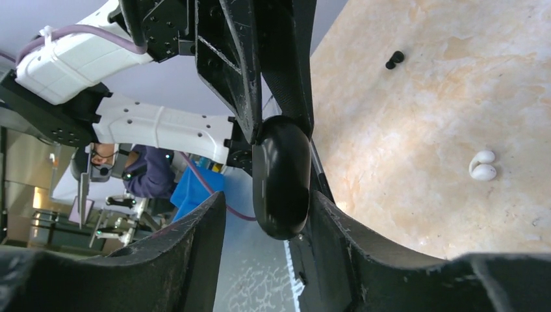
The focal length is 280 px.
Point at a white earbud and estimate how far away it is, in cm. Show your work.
Location: (483, 172)
Opposite edges: (483, 151), (483, 180)
Size in the image = 180 − 151 = 29 px
Physical size ≈ 2.7 cm
Depth = focal length × physical size / size in the image = 280 × 2.7 / 29 = 26.1 cm
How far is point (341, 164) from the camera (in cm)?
43.5
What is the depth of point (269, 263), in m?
0.51
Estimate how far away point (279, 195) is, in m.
0.13
